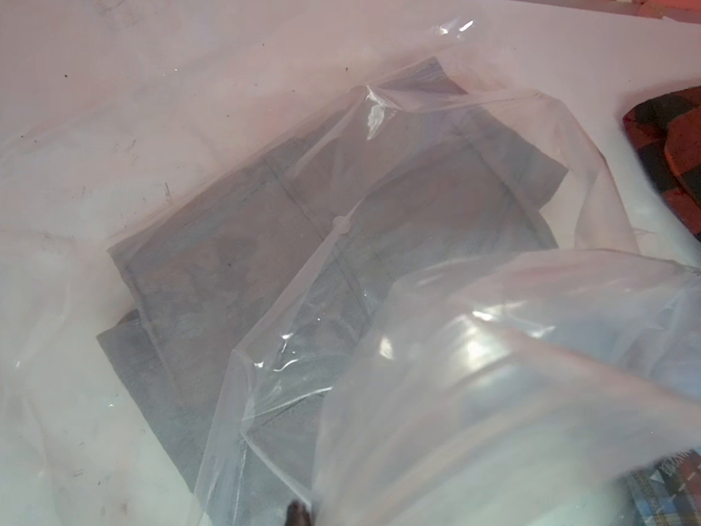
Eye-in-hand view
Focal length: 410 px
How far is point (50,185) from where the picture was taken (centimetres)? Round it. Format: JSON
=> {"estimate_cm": 28}
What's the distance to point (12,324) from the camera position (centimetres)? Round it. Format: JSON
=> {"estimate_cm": 24}
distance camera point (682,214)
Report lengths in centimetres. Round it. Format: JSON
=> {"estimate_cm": 37}
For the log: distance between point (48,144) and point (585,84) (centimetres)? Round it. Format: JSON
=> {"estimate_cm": 45}
